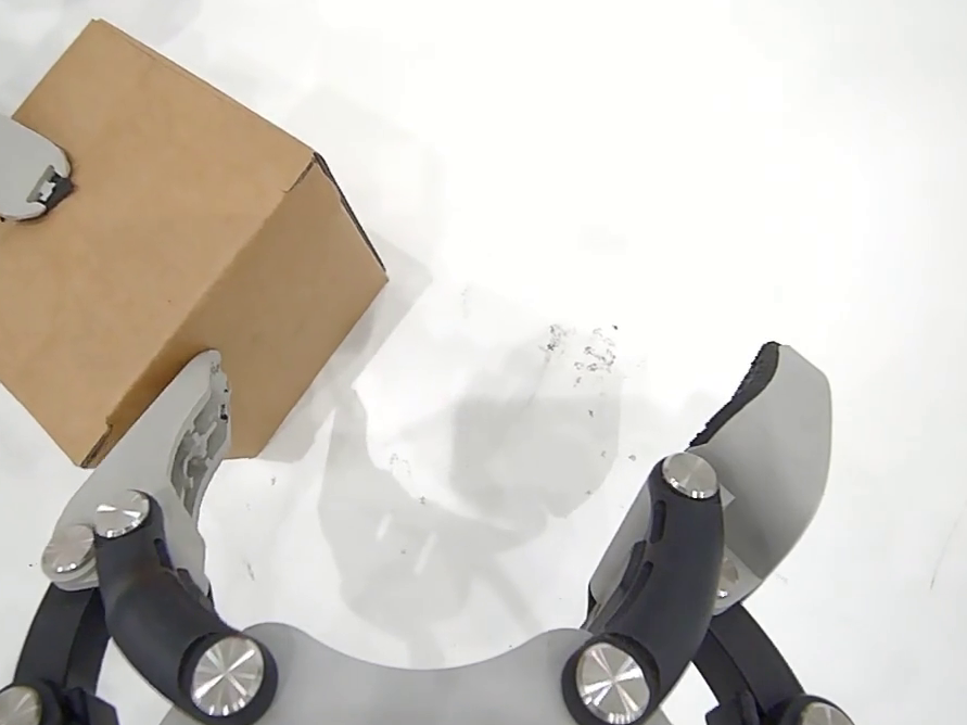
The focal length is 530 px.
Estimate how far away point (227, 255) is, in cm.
11.8
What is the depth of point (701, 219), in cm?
18.4
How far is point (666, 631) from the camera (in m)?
0.061
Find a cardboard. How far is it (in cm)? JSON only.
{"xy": [202, 228], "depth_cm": 12.0}
